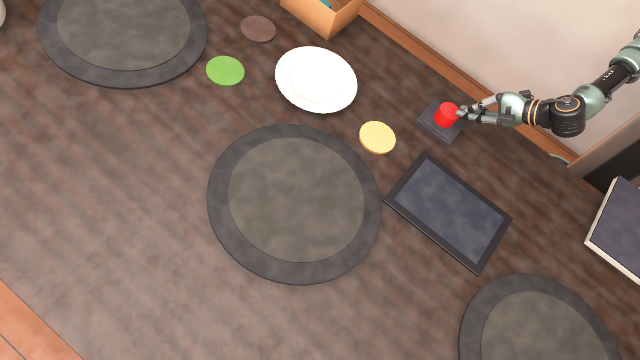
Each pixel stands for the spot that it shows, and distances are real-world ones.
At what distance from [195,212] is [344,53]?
2.055 feet

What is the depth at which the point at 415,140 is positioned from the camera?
1.236 metres

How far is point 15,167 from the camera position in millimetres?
966

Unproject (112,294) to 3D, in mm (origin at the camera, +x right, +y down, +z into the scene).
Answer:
(-392, 216, 894)

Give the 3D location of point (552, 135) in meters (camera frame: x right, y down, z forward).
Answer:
(1.198, -0.229, 2.439)

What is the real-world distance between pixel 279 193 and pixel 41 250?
47.7 cm

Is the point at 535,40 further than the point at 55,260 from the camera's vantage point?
Yes

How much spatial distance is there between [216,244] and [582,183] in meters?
0.993

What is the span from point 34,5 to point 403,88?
0.962 meters

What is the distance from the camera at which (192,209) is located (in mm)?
1009

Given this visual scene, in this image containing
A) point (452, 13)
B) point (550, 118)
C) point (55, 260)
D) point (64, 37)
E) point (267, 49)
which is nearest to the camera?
point (55, 260)

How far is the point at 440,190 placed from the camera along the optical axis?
1.167 meters

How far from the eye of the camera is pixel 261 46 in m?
1.269

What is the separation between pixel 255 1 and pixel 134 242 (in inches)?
30.27

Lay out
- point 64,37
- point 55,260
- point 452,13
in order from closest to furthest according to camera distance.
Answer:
point 55,260
point 64,37
point 452,13

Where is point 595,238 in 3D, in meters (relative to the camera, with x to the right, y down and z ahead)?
(0.689, 0.146, 1.184)

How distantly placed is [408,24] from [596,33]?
0.908 metres

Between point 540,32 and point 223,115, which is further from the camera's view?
point 540,32

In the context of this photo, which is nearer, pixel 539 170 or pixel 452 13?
pixel 539 170

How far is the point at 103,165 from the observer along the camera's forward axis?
3.316 feet

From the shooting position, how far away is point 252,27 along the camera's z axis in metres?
1.280

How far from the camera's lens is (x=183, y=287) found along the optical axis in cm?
92.9

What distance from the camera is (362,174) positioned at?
113.2cm
